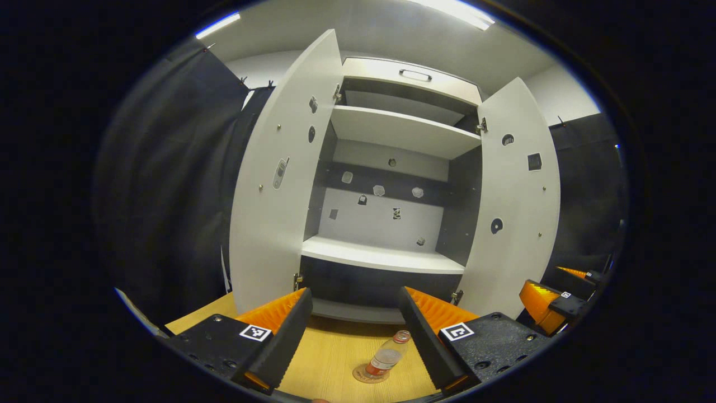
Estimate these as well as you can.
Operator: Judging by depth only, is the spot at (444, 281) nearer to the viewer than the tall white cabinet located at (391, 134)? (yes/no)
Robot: yes
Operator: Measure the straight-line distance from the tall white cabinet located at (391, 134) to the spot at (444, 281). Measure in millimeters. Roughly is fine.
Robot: 619 millimeters
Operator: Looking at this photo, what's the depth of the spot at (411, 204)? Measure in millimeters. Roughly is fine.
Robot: 724 millimeters
